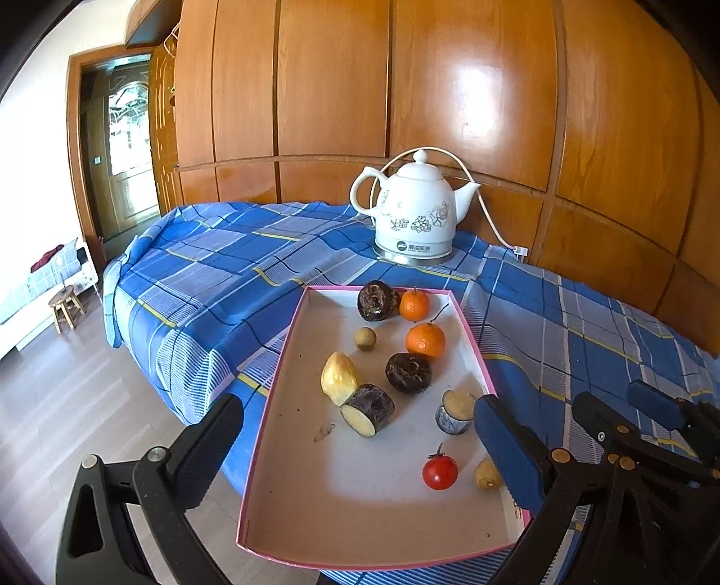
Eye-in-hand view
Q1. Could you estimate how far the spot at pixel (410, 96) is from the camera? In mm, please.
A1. Maybe 476 millimeters.

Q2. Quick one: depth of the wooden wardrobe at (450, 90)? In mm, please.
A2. Roughly 425 millimeters from the viewpoint.

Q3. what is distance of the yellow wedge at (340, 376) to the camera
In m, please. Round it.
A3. I'd say 0.23 meters.

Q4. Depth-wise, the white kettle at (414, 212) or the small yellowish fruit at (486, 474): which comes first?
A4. The small yellowish fruit is in front.

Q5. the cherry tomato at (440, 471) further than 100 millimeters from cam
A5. Yep

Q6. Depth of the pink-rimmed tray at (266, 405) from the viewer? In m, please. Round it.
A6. I'd estimate 0.20 meters.

